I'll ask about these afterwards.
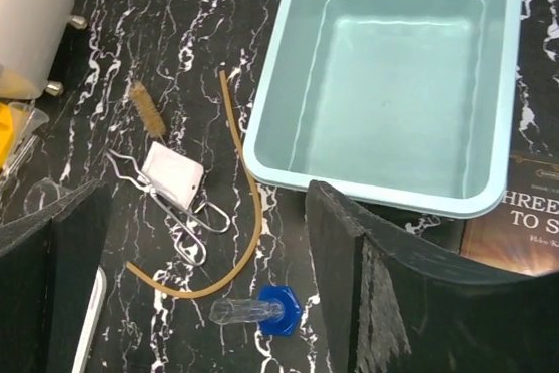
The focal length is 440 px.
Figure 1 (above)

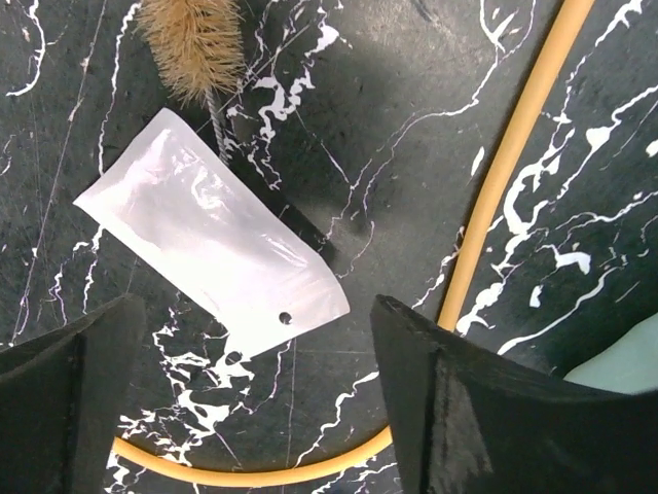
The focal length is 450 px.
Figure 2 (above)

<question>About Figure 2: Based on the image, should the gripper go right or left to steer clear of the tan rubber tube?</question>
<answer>left</answer>
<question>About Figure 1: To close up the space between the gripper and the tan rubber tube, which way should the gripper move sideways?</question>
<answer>left</answer>
